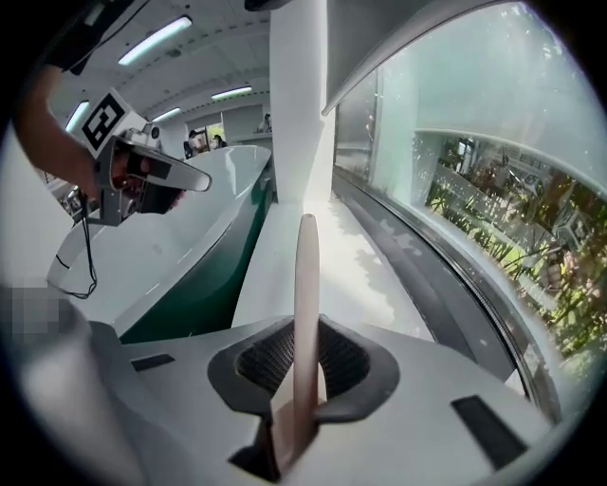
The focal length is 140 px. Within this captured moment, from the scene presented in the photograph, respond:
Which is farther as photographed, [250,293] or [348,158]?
[348,158]

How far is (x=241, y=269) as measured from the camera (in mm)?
277

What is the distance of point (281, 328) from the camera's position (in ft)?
0.269

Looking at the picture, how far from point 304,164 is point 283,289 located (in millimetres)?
432

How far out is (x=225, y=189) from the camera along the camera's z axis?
83.3cm

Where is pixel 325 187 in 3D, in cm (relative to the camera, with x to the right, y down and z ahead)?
(8.1, -21.6, 52.4)

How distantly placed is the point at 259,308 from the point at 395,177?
26.22 inches

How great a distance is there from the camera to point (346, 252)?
29.8 cm

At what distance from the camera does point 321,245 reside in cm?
32.0

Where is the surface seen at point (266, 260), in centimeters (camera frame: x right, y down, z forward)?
(-7.7, 3.3, 28.1)

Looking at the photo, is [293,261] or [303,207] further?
[303,207]

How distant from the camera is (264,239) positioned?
34.2 centimetres

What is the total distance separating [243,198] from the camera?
0.947ft

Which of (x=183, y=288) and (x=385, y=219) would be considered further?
(x=385, y=219)

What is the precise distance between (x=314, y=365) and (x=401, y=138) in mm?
730

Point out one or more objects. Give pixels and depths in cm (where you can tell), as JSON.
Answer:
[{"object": "white ledge", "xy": [365, 274], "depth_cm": 24.5}, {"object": "window", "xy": [474, 190]}]

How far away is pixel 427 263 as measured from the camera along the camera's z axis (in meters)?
0.194

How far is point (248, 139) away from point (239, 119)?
195.10 inches
